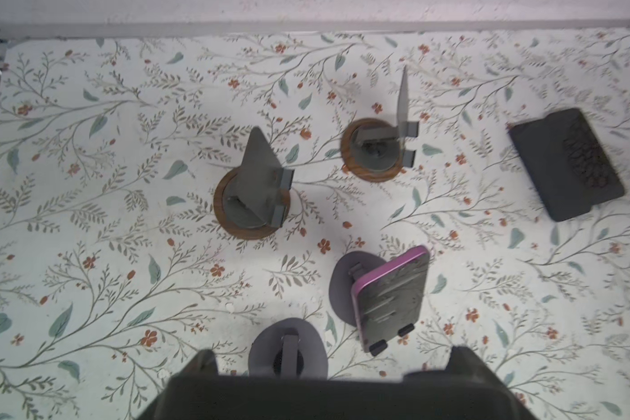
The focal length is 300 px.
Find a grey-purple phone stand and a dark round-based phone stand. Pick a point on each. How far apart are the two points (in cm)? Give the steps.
Grey-purple phone stand: at (286, 352), depth ≈ 31.3 cm
Dark round-based phone stand: at (355, 264), depth ≈ 37.3 cm
Difference across the image ≈ 10.3 cm
Depth difference = 37.3 − 31.3 = 6.0 cm
Total distance = √(difference across the image² + depth difference²) = √(10.3² + 6.0²) = 11.9 cm
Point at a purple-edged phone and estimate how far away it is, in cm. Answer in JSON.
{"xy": [388, 290], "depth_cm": 25.1}
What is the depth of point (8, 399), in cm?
28.9
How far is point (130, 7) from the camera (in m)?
0.45
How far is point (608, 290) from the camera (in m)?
0.40
